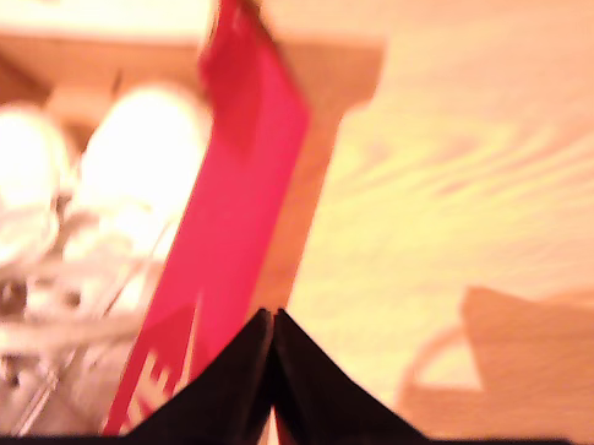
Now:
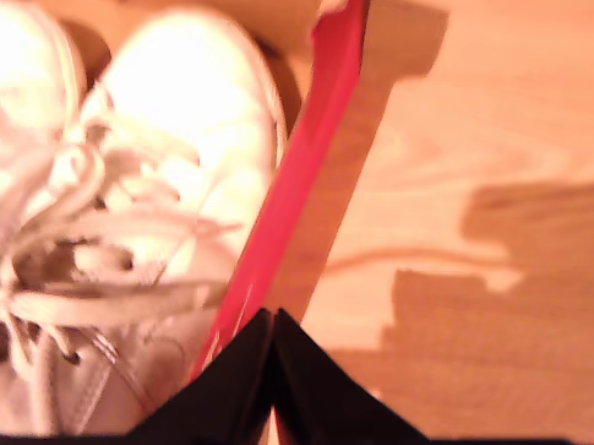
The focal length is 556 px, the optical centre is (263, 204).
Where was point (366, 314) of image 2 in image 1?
[340, 315]
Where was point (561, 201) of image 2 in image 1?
[514, 172]
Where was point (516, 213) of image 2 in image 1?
[471, 193]
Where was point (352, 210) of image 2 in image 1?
[316, 222]
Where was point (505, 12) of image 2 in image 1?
[434, 20]
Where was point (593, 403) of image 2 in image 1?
[583, 366]
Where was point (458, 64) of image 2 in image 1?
[398, 74]
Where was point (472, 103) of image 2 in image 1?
[415, 104]
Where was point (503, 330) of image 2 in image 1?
[475, 306]
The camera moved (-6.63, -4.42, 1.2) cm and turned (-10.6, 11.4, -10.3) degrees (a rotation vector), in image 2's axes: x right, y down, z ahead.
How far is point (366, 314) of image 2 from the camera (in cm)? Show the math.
Same point in image 1: (340, 315)
Lens distortion: small
With the camera's turn undone = (340, 315) rotated by (10.6, -11.4, 10.3) degrees = (217, 212)
Parallax in x = 217 - 366 = -149 px
Pixels from centre = 217 - 263 = -46 px
Depth = (focal length · move right - pixels from centre · move ahead) / parallax = (556 · (-6.63) - (-46) · 1.2) / (-149) = (-3686.28 - (-55.2)) / (-149) = -3631.08 / (-149) = 24.4 cm
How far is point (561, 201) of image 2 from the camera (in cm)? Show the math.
Same point in image 1: (514, 172)
Lens distortion: small
With the camera's turn undone = (514, 172) rotated by (10.6, -11.4, 10.3) degrees = (405, 107)
Parallax in x = 405 - 561 = -156 px
Pixels from centre = 405 - 263 = 142 px
Depth = (focal length · move right - pixels from centre · move ahead) / parallax = (556 · (-6.63) - 142 · 1.2) / (-156) = (-3686.28 - 170.4) / (-156) = -3856.68 / (-156) = 24.7 cm
